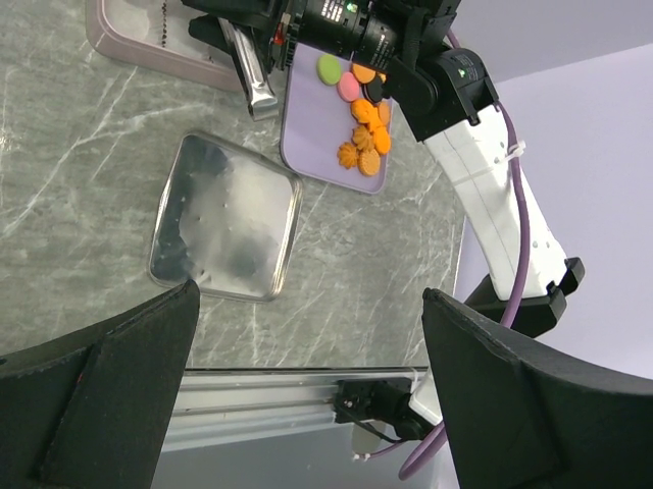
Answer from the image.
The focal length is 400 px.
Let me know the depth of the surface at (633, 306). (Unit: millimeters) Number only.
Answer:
707
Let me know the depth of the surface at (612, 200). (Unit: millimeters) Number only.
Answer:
762
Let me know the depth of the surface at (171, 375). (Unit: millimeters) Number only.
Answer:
124
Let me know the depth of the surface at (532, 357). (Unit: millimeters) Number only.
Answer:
83
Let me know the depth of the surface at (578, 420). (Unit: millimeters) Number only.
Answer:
59
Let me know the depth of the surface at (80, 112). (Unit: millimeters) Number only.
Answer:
388
